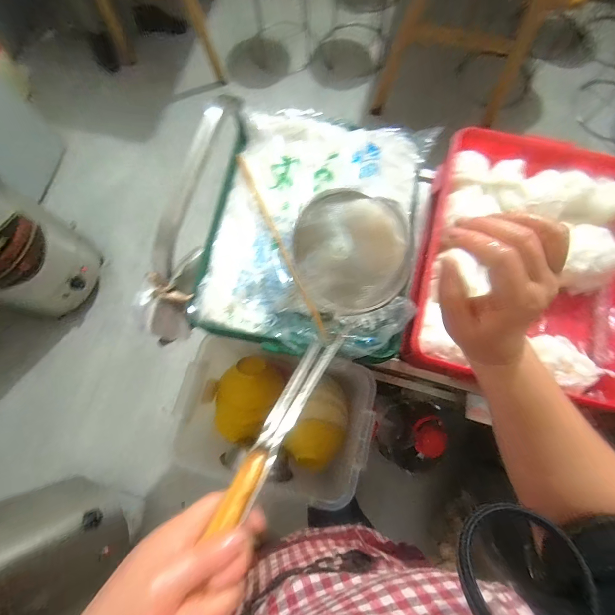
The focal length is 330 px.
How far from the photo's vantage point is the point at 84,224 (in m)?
1.533

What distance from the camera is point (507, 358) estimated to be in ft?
0.929

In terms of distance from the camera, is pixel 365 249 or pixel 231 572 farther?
pixel 365 249

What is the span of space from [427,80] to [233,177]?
59.45 inches

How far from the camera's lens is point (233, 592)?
9.07 inches

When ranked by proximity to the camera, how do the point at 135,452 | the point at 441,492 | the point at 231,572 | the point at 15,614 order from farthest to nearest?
the point at 135,452, the point at 441,492, the point at 15,614, the point at 231,572

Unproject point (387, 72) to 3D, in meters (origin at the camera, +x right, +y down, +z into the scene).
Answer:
(0.403, -1.193, 1.678)

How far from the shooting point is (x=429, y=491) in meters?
1.127

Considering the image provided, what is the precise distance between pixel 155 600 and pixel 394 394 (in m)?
0.929

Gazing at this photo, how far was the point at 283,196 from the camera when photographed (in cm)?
63.4

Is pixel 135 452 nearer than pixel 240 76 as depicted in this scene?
Yes

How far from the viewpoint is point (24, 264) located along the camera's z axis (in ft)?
3.578

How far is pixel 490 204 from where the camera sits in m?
0.619

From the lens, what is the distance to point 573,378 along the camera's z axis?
56.3 centimetres

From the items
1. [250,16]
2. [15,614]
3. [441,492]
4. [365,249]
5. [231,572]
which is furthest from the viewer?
[250,16]

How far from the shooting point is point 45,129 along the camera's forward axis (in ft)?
5.113

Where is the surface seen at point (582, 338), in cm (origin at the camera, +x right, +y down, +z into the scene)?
(51.5, 5.8, 61.4)

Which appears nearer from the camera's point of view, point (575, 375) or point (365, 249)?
point (365, 249)

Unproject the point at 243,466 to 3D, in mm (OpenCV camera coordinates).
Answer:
(-55, 136, 280)

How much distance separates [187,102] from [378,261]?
194.8cm

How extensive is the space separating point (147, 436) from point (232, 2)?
2.015 metres

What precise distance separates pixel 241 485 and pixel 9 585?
0.944 metres

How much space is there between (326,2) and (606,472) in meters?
2.207
